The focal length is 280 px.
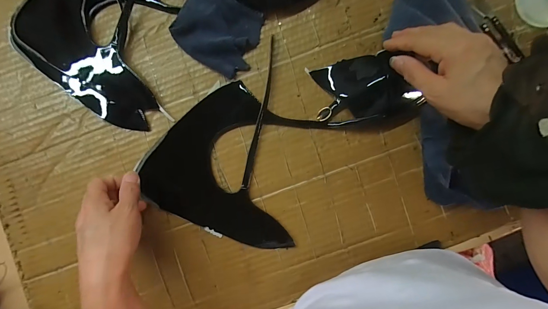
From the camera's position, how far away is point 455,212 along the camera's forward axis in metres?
0.338

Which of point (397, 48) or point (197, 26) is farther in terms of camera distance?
point (197, 26)

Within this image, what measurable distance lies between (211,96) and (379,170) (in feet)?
0.740

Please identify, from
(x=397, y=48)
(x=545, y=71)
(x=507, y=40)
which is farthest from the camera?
(x=507, y=40)

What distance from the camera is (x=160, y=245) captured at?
13.87 inches

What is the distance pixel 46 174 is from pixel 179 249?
195mm

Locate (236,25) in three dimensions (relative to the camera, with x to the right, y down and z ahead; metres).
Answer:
(-0.045, -0.155, 0.340)

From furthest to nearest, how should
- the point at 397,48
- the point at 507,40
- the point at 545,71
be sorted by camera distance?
the point at 507,40
the point at 397,48
the point at 545,71

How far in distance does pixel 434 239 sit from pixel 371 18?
27.6 centimetres

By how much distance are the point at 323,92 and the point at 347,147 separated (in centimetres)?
7.4

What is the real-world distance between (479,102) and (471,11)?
17.2cm

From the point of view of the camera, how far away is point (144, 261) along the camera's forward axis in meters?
0.359

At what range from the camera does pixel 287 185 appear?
13.74 inches

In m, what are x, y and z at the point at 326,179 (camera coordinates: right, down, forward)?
(0.065, 0.031, 0.347)

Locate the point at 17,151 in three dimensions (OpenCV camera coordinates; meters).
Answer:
(-0.325, -0.004, 0.358)

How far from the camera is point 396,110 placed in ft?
1.113

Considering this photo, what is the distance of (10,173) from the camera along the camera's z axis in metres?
0.360

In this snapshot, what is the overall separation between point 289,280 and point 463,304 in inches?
7.82

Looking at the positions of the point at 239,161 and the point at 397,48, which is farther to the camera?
the point at 239,161

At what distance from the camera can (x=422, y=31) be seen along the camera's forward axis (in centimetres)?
27.6

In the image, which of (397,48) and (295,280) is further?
(295,280)

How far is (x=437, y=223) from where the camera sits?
0.339m

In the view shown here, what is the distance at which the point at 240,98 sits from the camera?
34.7cm
